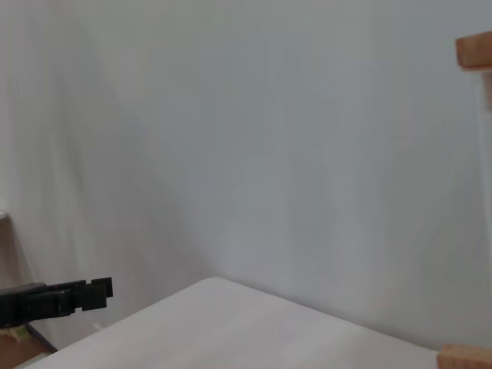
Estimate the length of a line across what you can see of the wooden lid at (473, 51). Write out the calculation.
True size ≈ 1.4 cm
Edges: (473, 35), (473, 70)
Apparent size = 70 − 35 = 35 px
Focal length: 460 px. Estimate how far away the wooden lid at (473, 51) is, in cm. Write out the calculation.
Distance from the camera = focal length × true size / apparent size = 460 × 1.4 / 35 = 18.4 cm
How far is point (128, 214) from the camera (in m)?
0.995
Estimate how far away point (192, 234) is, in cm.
83.1
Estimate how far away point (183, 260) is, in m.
0.884
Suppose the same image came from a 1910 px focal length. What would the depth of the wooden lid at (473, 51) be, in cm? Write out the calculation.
Distance from the camera = focal length × true size / apparent size = 1910 × 1.4 / 35 = 76.4 cm
